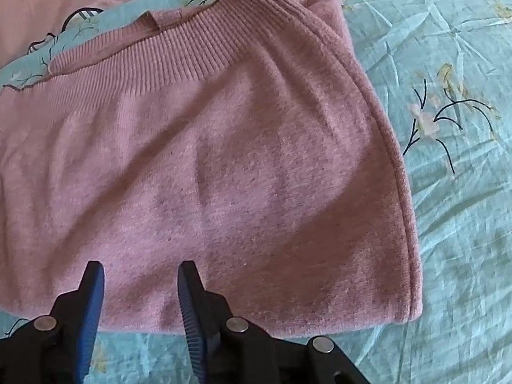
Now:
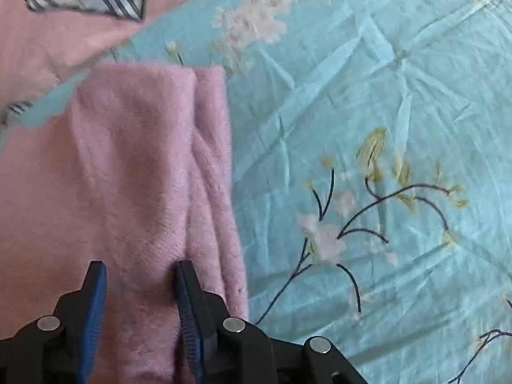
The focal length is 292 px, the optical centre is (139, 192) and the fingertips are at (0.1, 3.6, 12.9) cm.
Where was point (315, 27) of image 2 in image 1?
out of view
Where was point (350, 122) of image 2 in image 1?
[431, 55]
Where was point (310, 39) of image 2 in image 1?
[397, 3]
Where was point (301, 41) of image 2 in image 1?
[391, 2]
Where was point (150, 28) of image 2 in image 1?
out of view
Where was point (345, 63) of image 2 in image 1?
[422, 24]
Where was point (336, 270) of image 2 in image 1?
[436, 143]
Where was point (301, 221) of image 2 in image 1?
[409, 107]
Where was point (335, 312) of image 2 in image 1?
[439, 173]
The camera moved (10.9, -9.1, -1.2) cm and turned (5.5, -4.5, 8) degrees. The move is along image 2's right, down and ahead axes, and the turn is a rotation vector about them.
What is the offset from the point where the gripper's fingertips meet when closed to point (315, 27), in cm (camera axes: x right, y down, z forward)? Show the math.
Same point in image 1: out of view, so can't triangulate
Estimated depth ≈ 15.2 cm
Right of the camera ≈ 12.4 cm
Down from the camera ≈ -11.6 cm
From the fingertips = (right, down, depth) − fingertips = (12.4, -11.6, 15.2) − (0.1, 3.6, 12.9) = (12.3, -15.2, 2.3) cm
Between the fingers? no
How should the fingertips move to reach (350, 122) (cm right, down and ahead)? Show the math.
Same point in image 1: (431, 55)
Lens distortion: too large to triangulate
Estimated depth ≈ 12.7 cm
Right of the camera ≈ 11.7 cm
Down from the camera ≈ -3.9 cm
From the fingertips = (right, down, depth) − fingertips = (11.7, -3.9, 12.7) − (0.1, 3.6, 12.9) = (11.6, -7.5, -0.2) cm
Between the fingers? no
